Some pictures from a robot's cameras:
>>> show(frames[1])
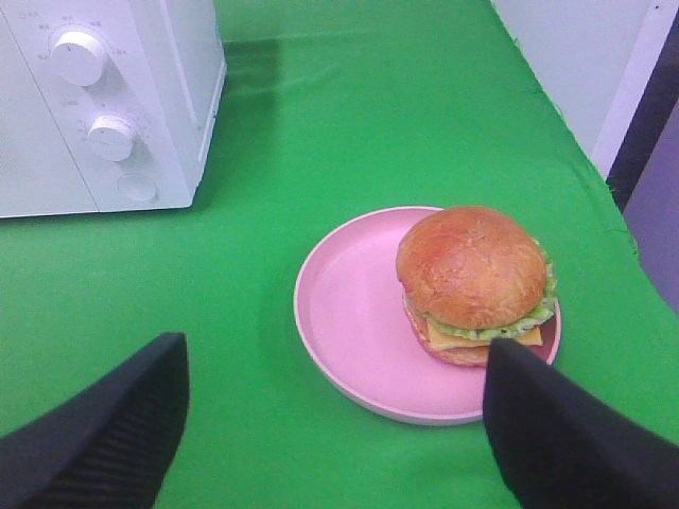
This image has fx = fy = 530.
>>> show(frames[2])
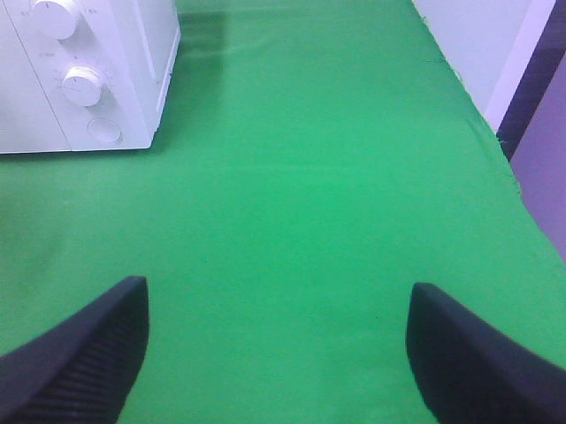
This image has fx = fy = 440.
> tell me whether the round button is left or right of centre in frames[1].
left
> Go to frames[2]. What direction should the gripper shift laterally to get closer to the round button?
left
